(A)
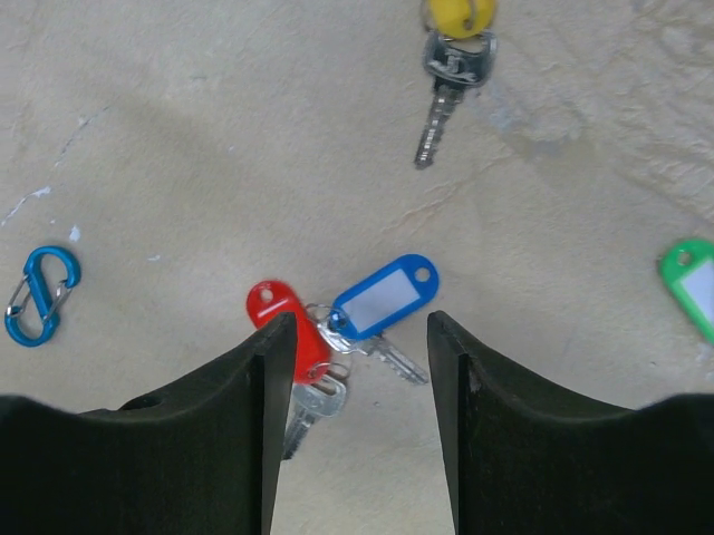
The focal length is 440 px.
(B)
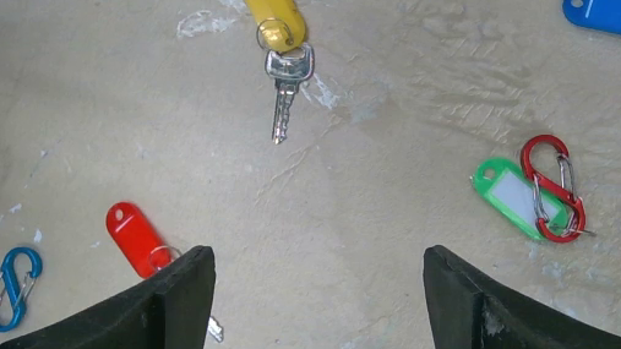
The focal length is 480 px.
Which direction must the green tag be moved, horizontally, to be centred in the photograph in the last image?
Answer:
left
